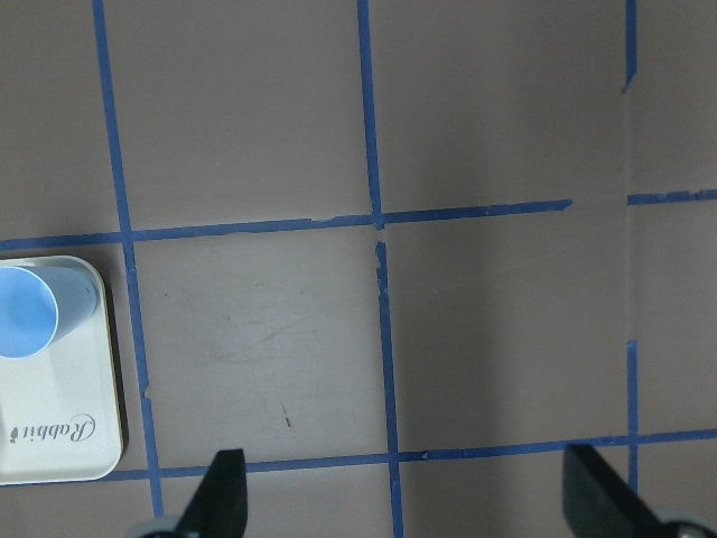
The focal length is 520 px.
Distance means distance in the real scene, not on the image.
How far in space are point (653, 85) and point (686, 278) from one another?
0.19 m

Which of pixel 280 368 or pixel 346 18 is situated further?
pixel 280 368

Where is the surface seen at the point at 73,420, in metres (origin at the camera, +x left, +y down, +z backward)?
(0.286, 0.148, -0.514)

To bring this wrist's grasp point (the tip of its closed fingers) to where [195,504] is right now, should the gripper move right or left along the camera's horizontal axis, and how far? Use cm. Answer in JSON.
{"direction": "left", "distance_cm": 5.0}

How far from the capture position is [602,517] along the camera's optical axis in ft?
0.40

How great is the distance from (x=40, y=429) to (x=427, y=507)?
0.40 metres

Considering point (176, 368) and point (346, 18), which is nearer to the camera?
point (346, 18)

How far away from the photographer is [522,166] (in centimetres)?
49.0

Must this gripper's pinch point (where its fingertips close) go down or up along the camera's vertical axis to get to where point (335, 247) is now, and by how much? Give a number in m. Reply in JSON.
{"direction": "up", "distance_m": 0.080}

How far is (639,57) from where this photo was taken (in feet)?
1.57

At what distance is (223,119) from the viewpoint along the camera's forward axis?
48.3 cm

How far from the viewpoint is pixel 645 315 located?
508 mm

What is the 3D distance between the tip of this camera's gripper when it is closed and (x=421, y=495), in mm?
409

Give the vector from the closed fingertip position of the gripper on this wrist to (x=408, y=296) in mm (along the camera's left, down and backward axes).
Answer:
(-33, -33, -344)

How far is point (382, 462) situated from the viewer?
52.3 cm

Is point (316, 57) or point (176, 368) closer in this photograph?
point (316, 57)

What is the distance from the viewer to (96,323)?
499 millimetres

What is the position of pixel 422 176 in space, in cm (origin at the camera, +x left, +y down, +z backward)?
(-5.8, -8.9, -49.0)

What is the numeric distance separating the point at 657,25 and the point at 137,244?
1.726ft

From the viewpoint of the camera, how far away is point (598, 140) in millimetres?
487

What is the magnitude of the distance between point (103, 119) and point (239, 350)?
251 millimetres

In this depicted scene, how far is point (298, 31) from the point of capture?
474 mm

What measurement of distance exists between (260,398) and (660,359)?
398 mm

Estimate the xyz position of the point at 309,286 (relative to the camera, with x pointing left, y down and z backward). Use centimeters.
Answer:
(5.0, 1.5, -50.2)

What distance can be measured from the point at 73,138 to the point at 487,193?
0.39 metres
